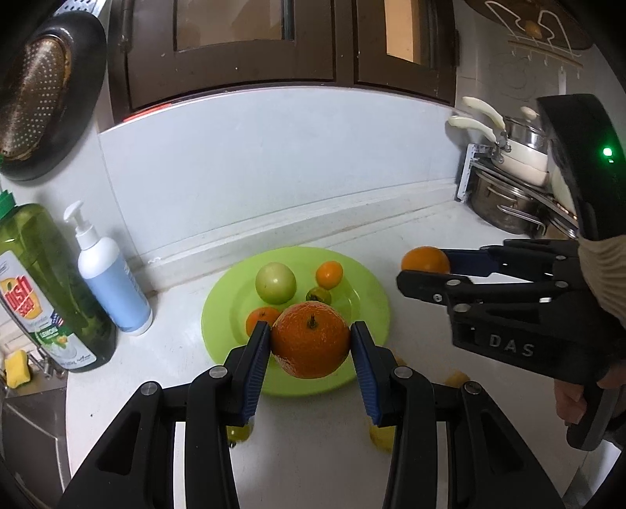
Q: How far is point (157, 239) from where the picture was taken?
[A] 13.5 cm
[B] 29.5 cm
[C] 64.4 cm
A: B
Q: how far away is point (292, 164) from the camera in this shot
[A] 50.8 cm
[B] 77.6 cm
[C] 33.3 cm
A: C
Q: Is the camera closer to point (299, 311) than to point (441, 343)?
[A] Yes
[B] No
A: A
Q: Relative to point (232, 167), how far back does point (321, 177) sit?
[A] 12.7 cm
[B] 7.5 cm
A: B
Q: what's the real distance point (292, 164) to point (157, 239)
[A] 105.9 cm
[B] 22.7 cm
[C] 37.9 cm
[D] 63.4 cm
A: B
